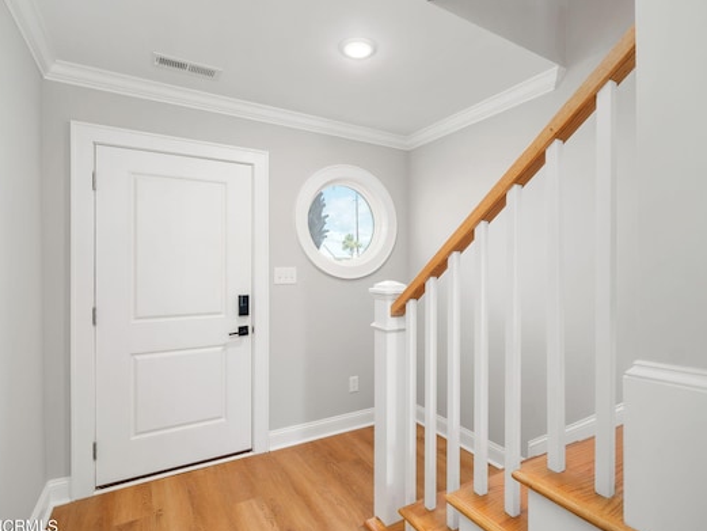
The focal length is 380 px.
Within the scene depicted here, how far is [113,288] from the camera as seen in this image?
2206 mm

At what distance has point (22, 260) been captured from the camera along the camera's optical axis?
67.2 inches

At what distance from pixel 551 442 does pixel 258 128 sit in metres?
2.46

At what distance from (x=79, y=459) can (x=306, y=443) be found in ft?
4.30

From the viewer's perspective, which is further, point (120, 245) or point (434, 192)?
point (434, 192)

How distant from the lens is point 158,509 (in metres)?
2.00

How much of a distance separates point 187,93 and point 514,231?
2.19m

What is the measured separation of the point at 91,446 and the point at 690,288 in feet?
8.83

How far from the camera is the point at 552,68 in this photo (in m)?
2.01

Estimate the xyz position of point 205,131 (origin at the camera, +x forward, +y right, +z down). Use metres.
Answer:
(2.43, -0.94, -0.86)

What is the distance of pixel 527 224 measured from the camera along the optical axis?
223cm

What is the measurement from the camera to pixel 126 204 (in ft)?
7.35

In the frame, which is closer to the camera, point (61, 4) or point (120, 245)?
point (61, 4)

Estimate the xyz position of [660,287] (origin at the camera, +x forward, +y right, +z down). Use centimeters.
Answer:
(65, 56, 4)

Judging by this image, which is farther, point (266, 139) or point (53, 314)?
point (266, 139)

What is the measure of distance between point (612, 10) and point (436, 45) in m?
0.84

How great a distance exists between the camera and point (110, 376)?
220 centimetres

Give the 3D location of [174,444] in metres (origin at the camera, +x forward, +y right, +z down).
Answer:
(2.35, -1.08, 1.09)

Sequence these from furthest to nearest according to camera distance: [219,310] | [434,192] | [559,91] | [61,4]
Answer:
[434,192] > [219,310] > [559,91] > [61,4]

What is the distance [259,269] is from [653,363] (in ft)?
7.42

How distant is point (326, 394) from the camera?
9.36 ft

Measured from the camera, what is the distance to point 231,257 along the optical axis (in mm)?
2509

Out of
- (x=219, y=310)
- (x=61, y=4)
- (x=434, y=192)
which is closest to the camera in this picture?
(x=61, y=4)
